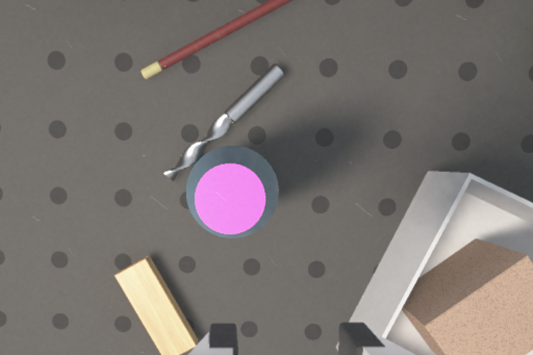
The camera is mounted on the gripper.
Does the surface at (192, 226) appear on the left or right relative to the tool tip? Left
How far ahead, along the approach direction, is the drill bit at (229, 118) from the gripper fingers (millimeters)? About 181 mm
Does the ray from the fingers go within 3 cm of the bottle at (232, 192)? Nope
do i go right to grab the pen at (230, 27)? Nope
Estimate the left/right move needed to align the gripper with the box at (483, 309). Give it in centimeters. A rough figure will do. Right by 13 cm
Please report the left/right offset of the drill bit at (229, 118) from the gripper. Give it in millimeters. Left by 18 mm
